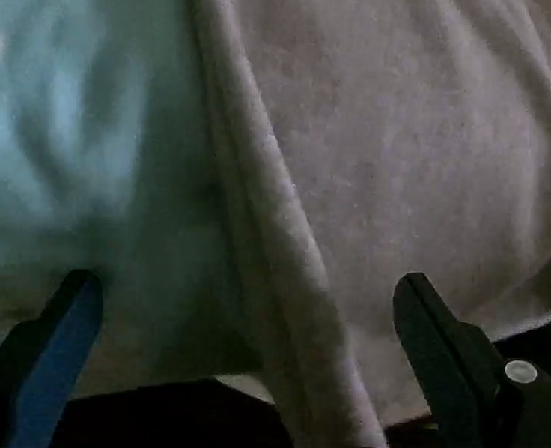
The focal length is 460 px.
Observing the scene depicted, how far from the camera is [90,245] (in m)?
0.116

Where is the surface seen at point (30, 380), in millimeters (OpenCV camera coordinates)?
(-42, 29, 71)

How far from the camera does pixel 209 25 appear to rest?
13.7cm

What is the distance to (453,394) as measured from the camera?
0.261ft

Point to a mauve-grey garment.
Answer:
(406,25)

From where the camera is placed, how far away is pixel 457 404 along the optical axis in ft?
0.253

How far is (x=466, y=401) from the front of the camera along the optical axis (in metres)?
0.075

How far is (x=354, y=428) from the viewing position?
0.099 metres

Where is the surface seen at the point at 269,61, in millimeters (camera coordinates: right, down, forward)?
(-2, -54, 148)

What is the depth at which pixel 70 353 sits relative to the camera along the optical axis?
0.291 ft

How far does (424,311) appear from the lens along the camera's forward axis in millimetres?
96
